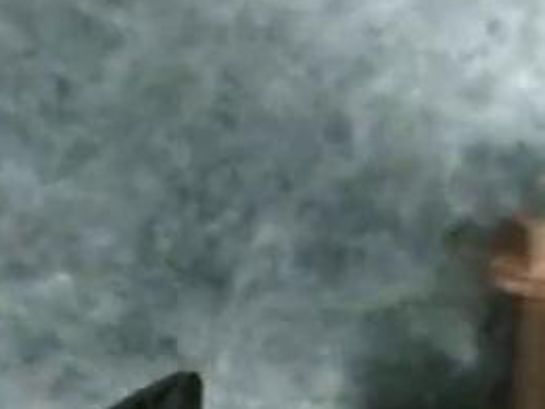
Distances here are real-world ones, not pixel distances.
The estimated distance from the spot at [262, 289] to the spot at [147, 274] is 16 millimetres.
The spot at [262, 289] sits 131 millimetres from the camera.
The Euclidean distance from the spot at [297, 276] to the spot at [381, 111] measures 26 millimetres.
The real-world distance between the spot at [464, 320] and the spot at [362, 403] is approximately 18 millimetres.
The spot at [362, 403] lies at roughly 131 millimetres from the camera.
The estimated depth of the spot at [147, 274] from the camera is 132 millimetres.
